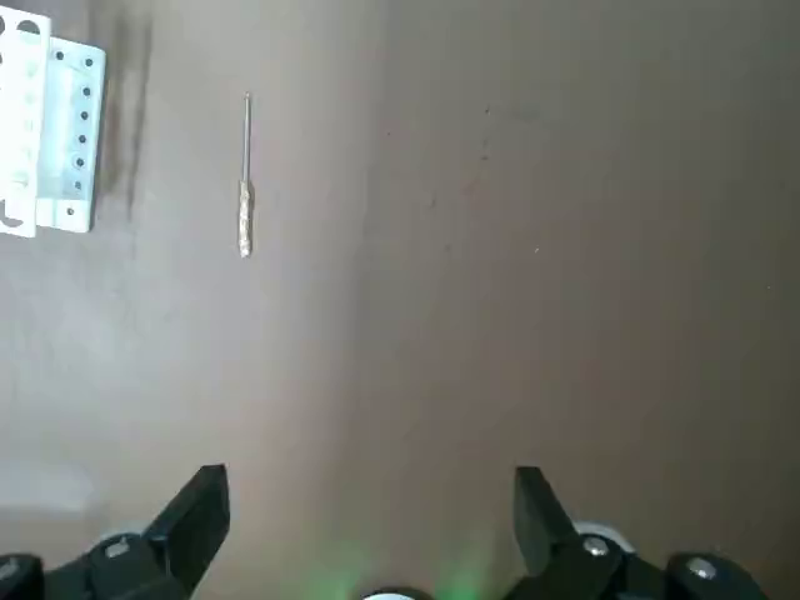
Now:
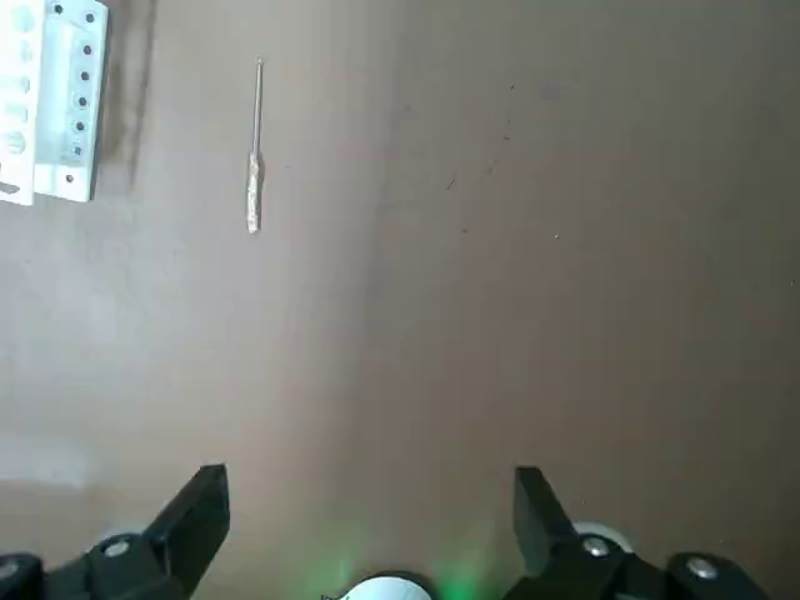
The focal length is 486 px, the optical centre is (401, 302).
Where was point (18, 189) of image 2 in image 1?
[21, 222]
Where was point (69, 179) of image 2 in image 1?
[70, 211]
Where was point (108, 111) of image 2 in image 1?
[106, 148]
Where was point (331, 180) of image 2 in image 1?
[319, 204]
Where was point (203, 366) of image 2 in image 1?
[200, 387]
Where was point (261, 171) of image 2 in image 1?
[252, 198]
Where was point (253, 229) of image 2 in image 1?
[245, 253]
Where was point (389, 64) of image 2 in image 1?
[369, 93]
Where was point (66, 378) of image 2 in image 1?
[68, 403]
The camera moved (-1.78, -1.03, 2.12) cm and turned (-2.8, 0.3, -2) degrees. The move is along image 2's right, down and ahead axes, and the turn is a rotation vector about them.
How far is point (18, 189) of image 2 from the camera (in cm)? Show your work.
Same point in image 1: (21, 222)
Lens distortion: small
With the camera's turn undone = (21, 222) rotated by (2.8, -0.3, 2) degrees = (17, 183)
Disparity in y = 183 - 189 = -6 px, too small to triangulate
Depth by eye ≈ 49.1 cm
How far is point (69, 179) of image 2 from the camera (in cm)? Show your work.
Same point in image 1: (70, 211)
Lens distortion: small
With the camera's turn undone = (70, 211) rotated by (2.8, -0.3, 2) degrees = (66, 174)
Disparity in y = 174 - 179 = -5 px, too small to triangulate
Depth by eye ≈ 55.2 cm
